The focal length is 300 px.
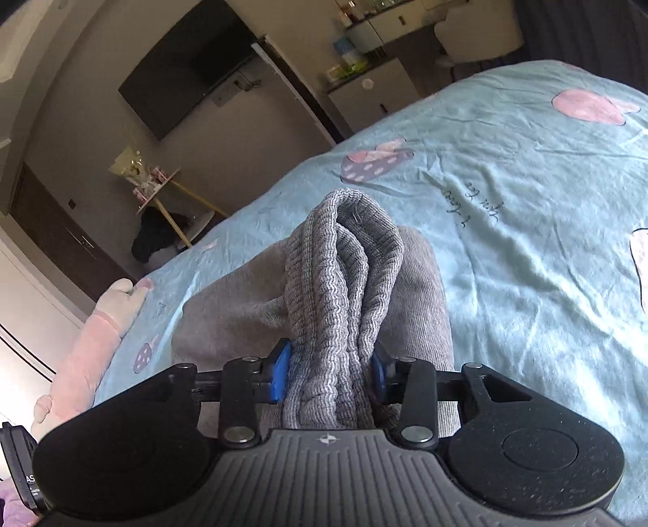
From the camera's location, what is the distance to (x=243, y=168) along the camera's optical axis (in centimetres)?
190.3

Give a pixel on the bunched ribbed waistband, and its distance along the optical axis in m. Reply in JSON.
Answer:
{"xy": [344, 264], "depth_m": 0.135}

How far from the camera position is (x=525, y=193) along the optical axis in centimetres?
24.1

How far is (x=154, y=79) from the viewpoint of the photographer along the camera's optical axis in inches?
54.33

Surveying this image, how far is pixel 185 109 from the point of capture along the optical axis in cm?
154.9

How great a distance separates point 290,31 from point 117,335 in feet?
5.469

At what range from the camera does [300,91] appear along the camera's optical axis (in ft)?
4.468

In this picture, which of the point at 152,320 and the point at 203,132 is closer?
the point at 152,320

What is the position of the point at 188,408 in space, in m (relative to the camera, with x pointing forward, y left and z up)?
(0.066, 0.035, -0.033)

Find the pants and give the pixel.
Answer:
(227, 307)

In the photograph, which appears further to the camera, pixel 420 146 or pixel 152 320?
pixel 152 320

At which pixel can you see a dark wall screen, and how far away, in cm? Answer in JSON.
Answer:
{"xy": [182, 68], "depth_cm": 136.4}

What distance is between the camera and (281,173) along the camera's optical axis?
1922mm

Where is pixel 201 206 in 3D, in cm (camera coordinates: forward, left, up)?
(205.2, 93.1, 51.3)

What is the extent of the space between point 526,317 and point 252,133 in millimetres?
1937

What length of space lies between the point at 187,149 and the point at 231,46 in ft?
2.562

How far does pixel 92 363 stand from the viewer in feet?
2.039

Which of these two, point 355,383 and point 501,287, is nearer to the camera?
point 355,383

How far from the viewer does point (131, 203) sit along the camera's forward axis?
6.621ft

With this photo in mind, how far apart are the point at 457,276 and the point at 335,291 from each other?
0.524 ft
